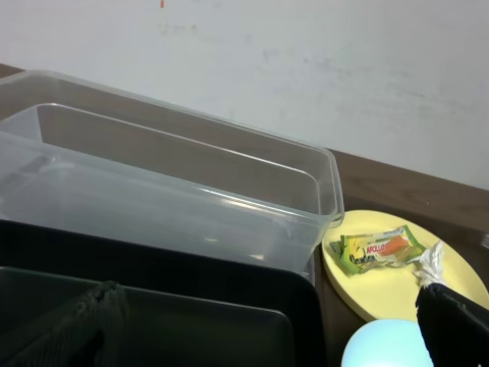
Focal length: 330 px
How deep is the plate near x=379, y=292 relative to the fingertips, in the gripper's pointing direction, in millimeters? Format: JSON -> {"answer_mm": 181}
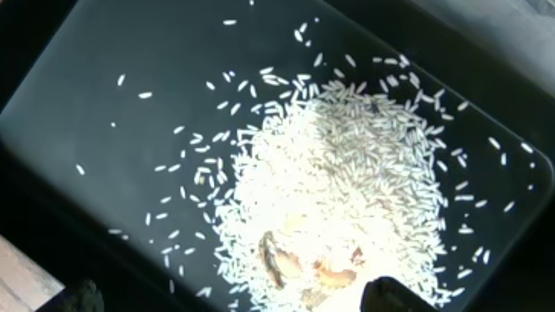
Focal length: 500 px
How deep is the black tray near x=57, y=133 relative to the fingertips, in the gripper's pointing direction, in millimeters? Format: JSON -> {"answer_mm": 161}
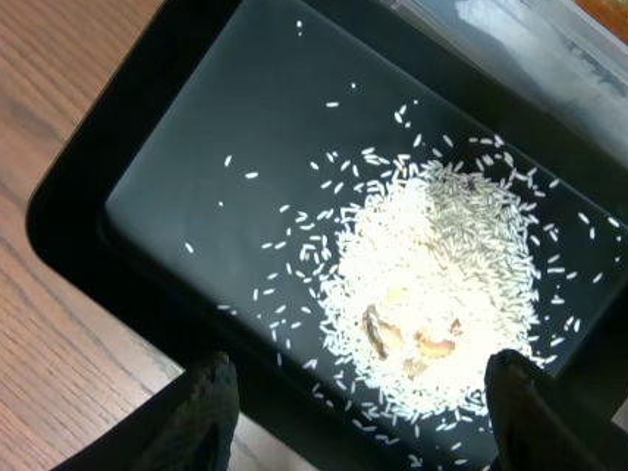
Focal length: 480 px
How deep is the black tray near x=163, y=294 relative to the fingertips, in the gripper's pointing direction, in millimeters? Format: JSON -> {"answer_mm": 137}
